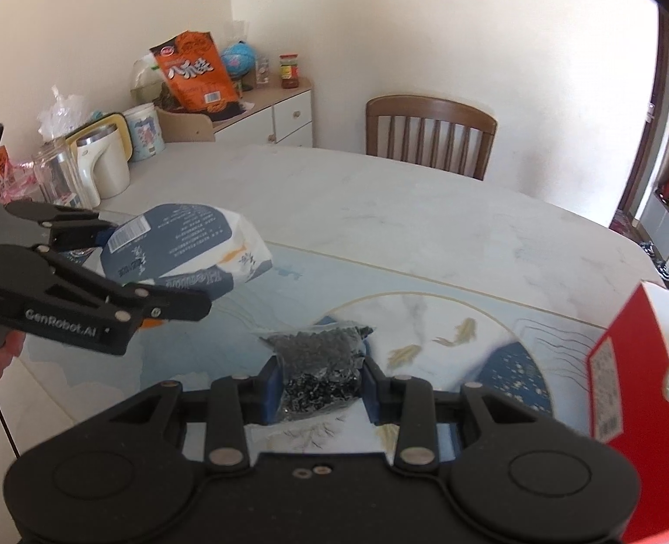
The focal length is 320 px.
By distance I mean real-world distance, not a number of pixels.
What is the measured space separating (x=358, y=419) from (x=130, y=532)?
0.713ft

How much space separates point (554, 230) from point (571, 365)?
0.261m

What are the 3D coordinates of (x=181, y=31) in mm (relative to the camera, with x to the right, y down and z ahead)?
(-510, -834, 793)

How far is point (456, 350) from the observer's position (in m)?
0.276

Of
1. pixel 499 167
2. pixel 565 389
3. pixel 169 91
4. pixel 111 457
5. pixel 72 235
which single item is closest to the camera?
pixel 111 457

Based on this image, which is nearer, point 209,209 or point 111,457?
point 111,457

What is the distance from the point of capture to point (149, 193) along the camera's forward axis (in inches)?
20.38

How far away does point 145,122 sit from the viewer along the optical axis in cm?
60.9

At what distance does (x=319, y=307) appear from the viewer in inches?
12.38

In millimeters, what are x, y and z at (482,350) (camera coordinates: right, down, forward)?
(138, 71, 274)

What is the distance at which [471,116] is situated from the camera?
93.2 cm

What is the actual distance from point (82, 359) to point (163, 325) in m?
0.103

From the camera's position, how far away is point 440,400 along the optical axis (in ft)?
0.285

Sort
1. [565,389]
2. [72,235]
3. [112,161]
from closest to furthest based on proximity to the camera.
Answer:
1. [72,235]
2. [565,389]
3. [112,161]

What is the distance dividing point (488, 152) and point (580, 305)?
84.5 centimetres

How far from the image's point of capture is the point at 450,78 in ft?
3.076

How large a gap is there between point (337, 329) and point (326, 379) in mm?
25

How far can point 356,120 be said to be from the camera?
3.799 feet

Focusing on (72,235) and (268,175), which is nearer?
(72,235)

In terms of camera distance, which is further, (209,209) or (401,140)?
(401,140)

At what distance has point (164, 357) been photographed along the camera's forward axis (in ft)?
0.871

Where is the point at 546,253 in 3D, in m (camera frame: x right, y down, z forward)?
(0.298, -0.029, 0.386)

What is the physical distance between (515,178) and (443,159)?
0.295 meters
